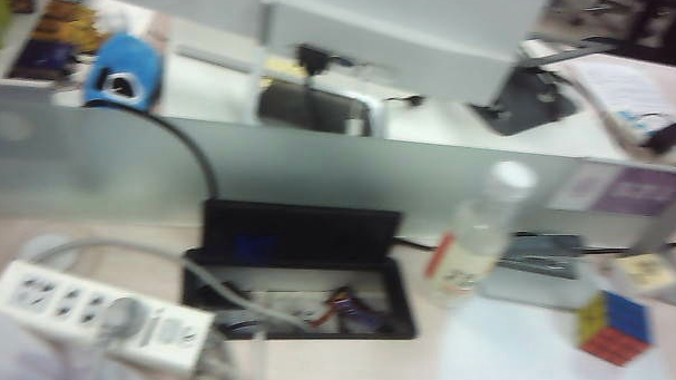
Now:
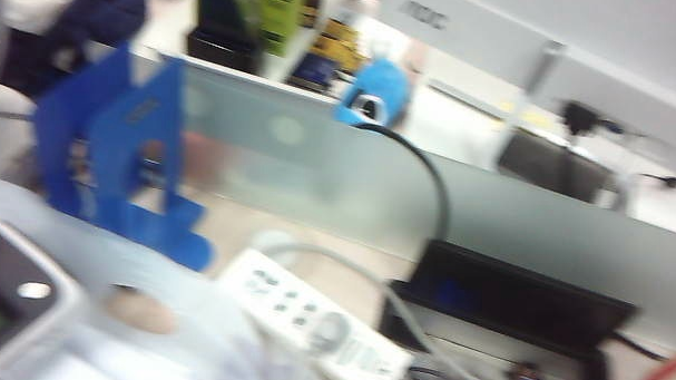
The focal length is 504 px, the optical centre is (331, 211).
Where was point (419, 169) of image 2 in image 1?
[167, 136]
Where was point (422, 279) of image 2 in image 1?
[214, 240]
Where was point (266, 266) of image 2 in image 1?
[36, 274]
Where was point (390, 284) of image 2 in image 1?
[185, 255]
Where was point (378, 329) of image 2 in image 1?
[180, 301]
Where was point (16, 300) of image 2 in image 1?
out of view
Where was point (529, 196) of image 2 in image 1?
[281, 138]
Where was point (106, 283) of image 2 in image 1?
out of view
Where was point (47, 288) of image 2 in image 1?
out of view
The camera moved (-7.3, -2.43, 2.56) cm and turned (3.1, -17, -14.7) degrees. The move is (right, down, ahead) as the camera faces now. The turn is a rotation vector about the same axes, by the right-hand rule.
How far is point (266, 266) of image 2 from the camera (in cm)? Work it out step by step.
Same point in image 1: (36, 274)
Lens distortion: small
With the camera's turn undone = (36, 274) rotated by (-3.1, 17, 14.7) degrees = (201, 242)
Disparity in x = 201 - 266 = -65 px
Pixels from centre = 201 - 331 = -130 px
Depth = (focal length * move right - pixels from centre * move ahead) / disparity = (504 * (-7.3) - (-130) * 2.56) / (-65) = (-3679.2 - (-332.8)) / (-65) = -3346.4 / (-65) = 51.5 cm
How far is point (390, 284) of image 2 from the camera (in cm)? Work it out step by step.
Same point in image 1: (185, 255)
Lens distortion: small
With the camera's turn undone = (185, 255) rotated by (-3.1, 17, 14.7) degrees = (327, 262)
Disparity in x = 327 - 390 = -63 px
Pixels from centre = 327 - 331 = -4 px
Depth = (focal length * move right - pixels from centre * move ahead) / disparity = (504 * (-7.3) - (-4) * 2.56) / (-63) = (-3679.2 - (-10.24)) / (-63) = -3668.96 / (-63) = 58.2 cm
